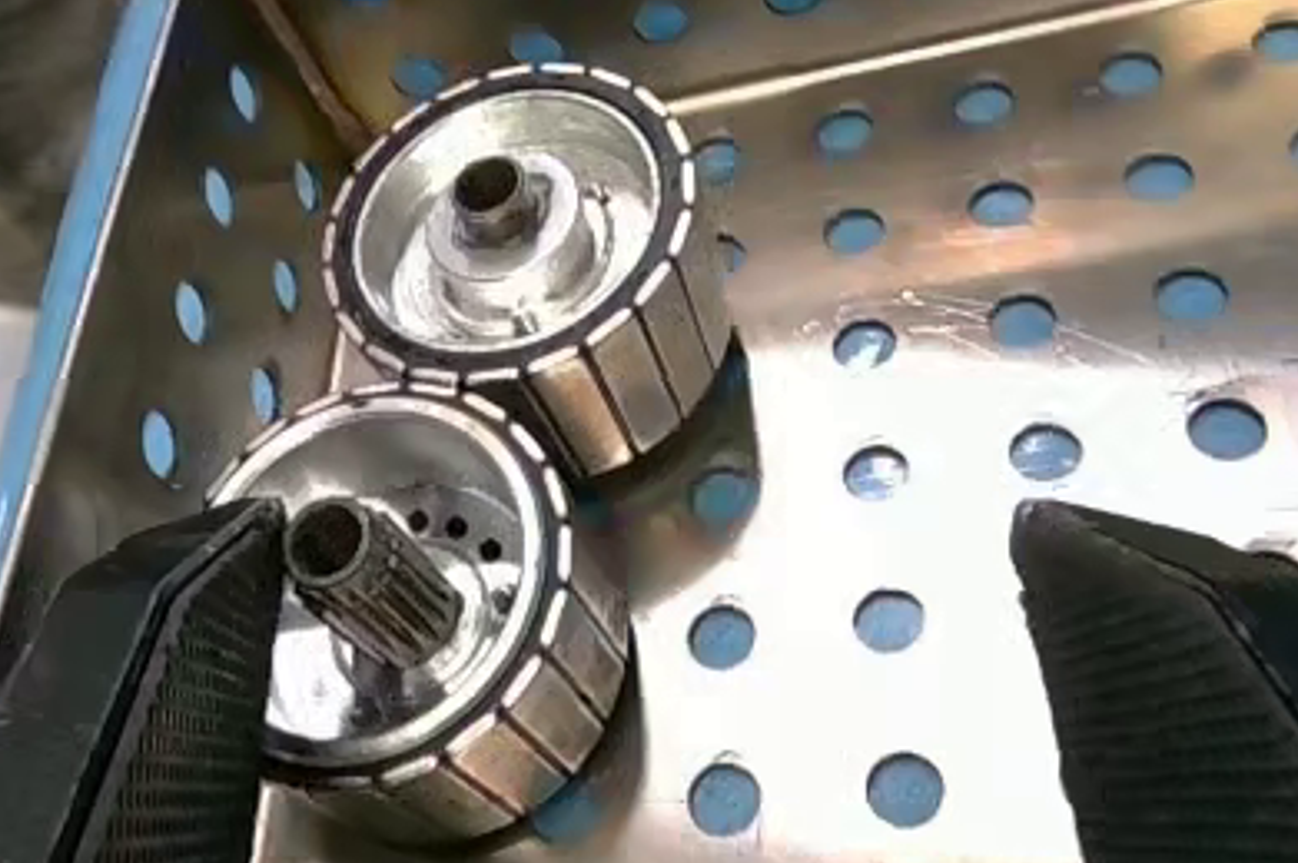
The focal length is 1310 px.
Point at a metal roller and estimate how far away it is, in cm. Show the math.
Location: (516, 247)
Edge pixels: (370, 151), (724, 340)
Apparent size = √((724 - 370)² + (340 - 151)²) = 401 px
Physical size ≈ 3.9 cm
Distance = focal length × physical size / apparent size = 1310 × 3.9 / 401 = 12.7 cm
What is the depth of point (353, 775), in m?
0.10
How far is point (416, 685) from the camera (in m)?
0.11
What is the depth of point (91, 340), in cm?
11.9
